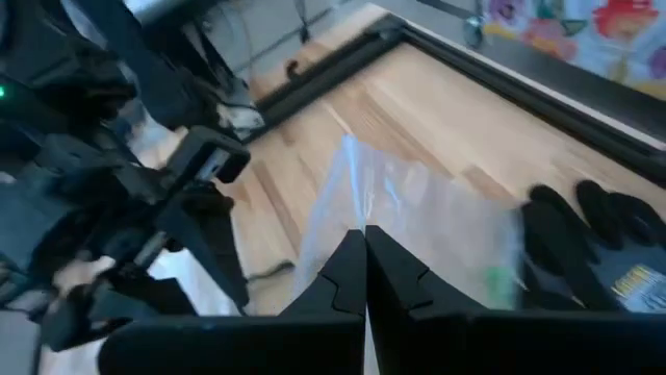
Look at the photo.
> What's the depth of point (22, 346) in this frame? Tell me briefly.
The depth of point (22, 346) is 499 mm.
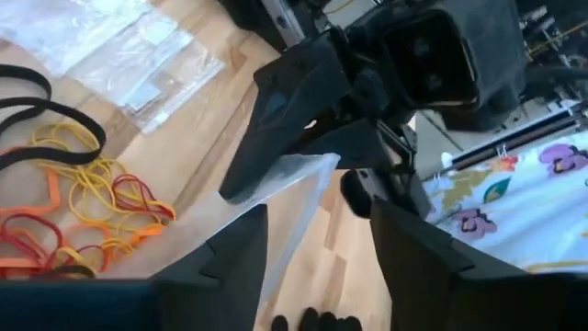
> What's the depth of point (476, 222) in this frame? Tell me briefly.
The depth of point (476, 222) is 1248 mm.
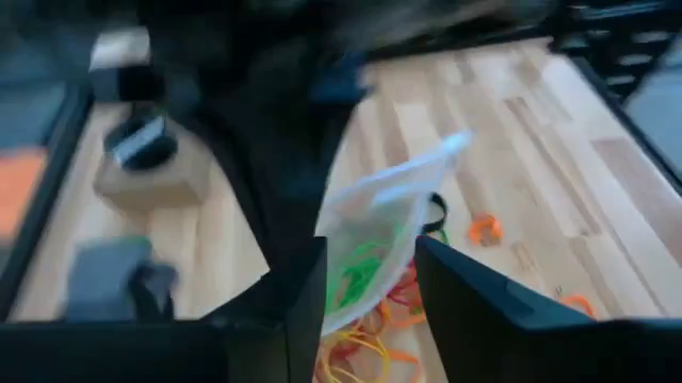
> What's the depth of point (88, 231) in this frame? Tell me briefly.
The depth of point (88, 231) is 404 mm.
